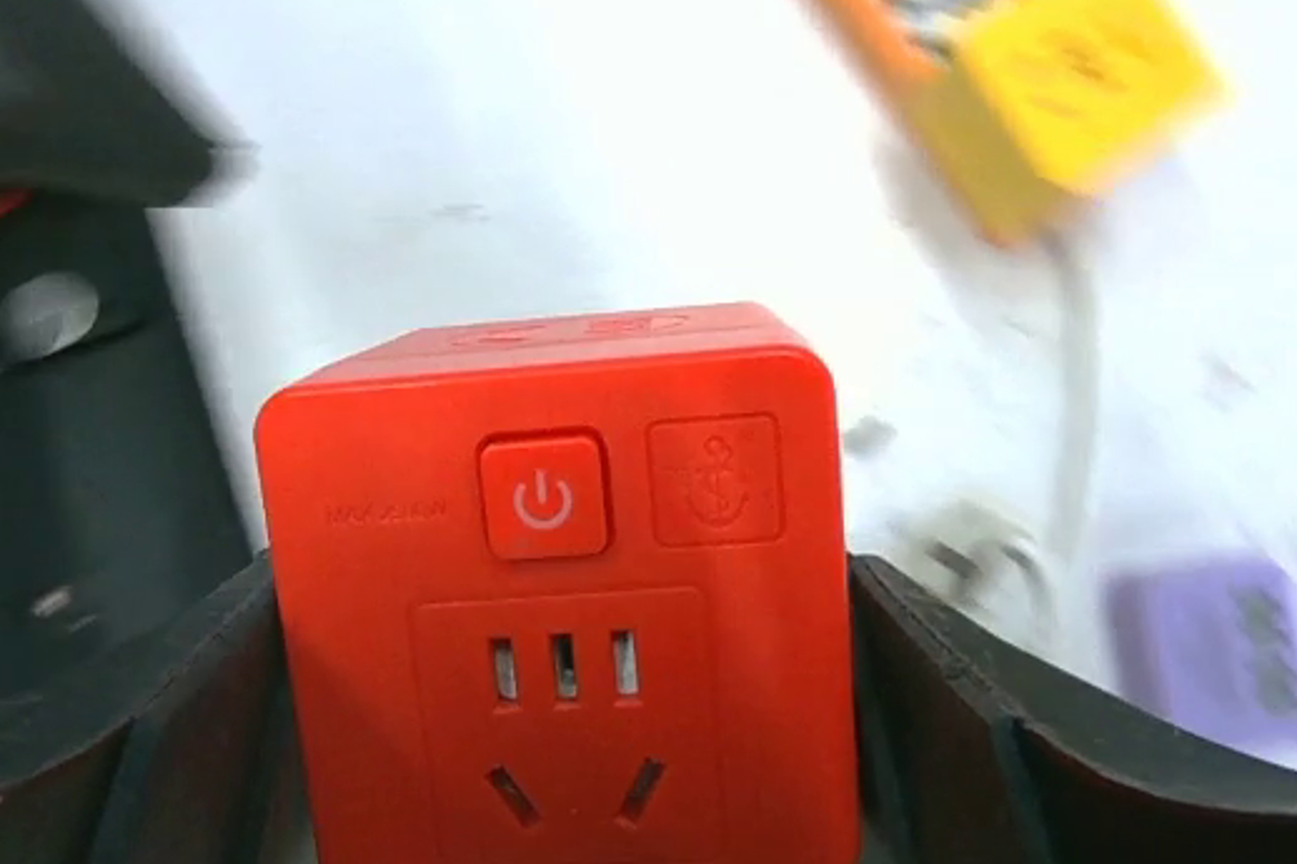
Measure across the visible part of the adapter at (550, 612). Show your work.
Physical size ≈ 5.6 cm
Opposite edges: (287, 631), (844, 591)
Apparent size = √((844 - 287)² + (631 - 591)²) = 558 px
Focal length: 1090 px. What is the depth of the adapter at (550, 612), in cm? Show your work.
Depth = focal length · physical size / apparent size = 1090 · 5.6 / 558 = 10.9 cm
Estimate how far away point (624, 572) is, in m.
0.107
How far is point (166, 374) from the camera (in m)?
0.410
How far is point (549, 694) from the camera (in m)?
0.108
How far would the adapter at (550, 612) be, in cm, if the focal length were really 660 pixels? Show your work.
Depth = focal length · physical size / apparent size = 660 · 5.6 / 558 = 6.6 cm
